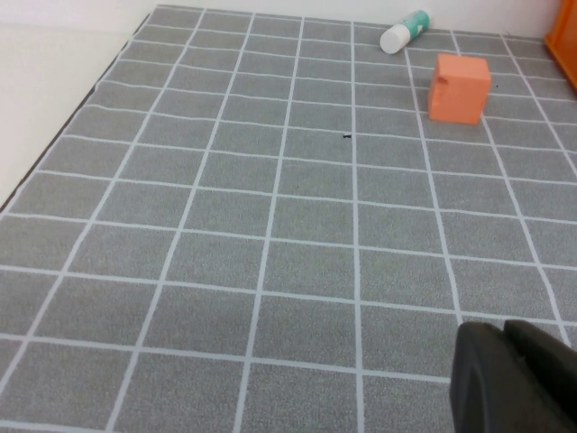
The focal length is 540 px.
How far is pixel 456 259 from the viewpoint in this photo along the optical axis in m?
0.32

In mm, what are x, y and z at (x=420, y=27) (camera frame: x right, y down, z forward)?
(141, -205, 572)

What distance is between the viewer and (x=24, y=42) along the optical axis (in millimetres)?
530

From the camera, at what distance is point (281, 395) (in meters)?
0.24

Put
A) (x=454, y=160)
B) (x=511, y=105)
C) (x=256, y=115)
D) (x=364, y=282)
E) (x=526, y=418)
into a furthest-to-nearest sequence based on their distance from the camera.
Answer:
(x=511, y=105) → (x=256, y=115) → (x=454, y=160) → (x=364, y=282) → (x=526, y=418)

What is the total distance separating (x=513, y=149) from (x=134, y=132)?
285 mm

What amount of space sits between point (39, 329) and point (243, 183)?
0.513 ft

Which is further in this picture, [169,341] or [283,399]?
[169,341]

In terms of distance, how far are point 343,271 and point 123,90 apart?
265mm

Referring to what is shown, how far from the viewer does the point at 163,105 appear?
1.443ft

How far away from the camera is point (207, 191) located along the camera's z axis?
0.35m

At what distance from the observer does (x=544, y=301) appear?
29.4cm

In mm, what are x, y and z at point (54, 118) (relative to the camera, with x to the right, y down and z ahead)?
(-179, -82, 425)

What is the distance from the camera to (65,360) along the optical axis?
25.0 cm

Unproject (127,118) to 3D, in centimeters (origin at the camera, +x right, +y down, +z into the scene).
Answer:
(-12.1, -8.1, 42.1)

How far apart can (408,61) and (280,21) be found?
0.512ft

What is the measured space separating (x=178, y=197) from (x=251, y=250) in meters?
0.07

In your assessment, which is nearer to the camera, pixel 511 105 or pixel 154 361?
pixel 154 361

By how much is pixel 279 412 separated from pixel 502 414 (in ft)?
0.56

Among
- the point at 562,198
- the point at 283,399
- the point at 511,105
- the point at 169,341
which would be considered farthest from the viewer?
the point at 511,105

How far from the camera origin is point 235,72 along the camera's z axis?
0.50m

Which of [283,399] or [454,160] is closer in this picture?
[283,399]

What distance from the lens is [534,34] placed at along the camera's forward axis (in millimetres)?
600
